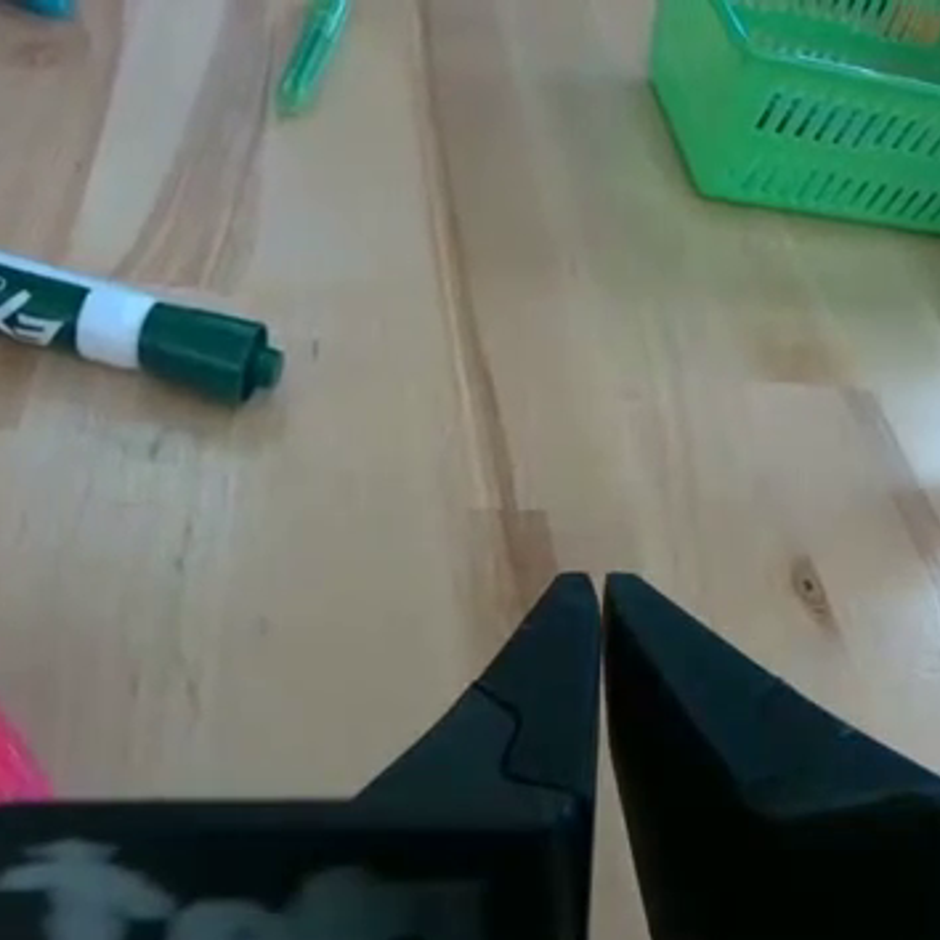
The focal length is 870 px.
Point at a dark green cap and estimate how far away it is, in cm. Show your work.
Location: (208, 354)
Edges: (140, 339), (280, 370)
Size in the image = √((280 − 140)² + (370 − 339)²) = 143 px
Real size ≈ 2.9 cm
Depth = focal length × real size / size in the image = 870 × 2.9 / 143 = 17.6 cm
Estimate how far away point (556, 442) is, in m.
0.21
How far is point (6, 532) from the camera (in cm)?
16.0
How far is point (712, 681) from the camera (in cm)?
7.6
